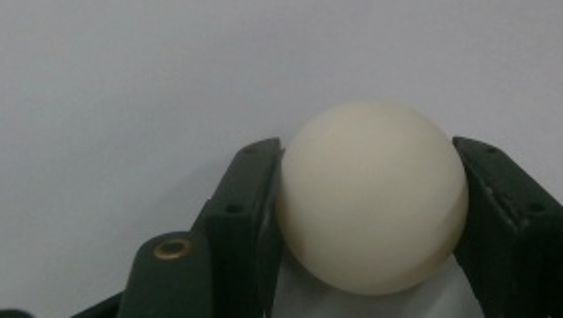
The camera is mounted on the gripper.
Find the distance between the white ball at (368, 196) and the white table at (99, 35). 11.1cm
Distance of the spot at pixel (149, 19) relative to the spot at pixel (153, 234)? 7.4cm
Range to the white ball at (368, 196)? 6.3cm
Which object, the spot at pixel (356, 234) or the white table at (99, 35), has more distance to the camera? the white table at (99, 35)
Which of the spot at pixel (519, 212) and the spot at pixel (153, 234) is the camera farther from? the spot at pixel (153, 234)
